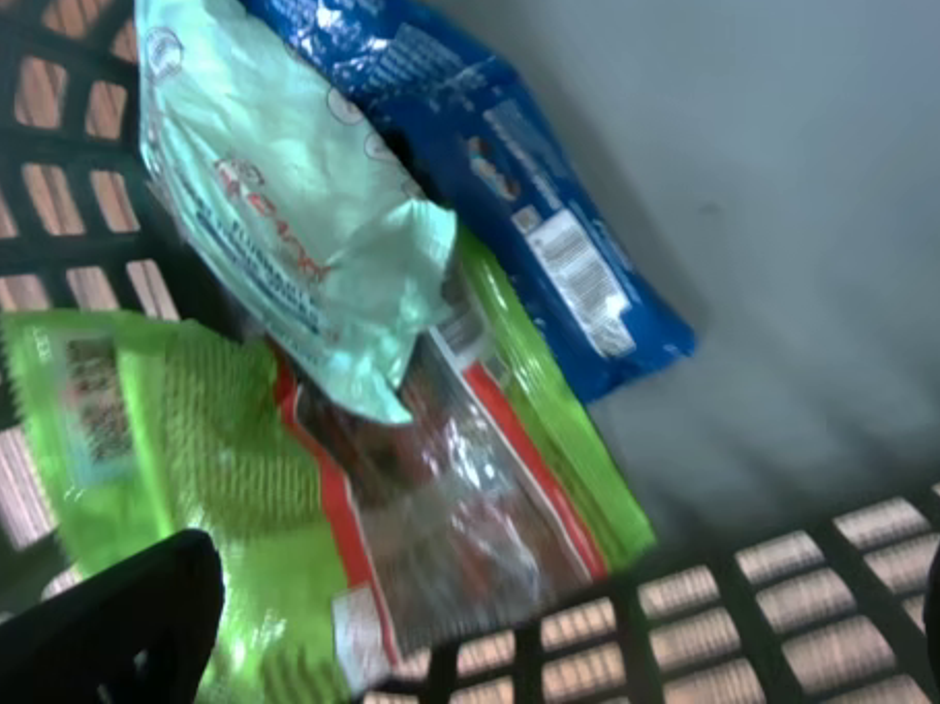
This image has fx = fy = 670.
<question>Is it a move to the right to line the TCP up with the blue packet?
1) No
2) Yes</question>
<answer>1)</answer>
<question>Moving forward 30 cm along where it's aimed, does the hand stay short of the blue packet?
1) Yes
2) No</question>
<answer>2)</answer>
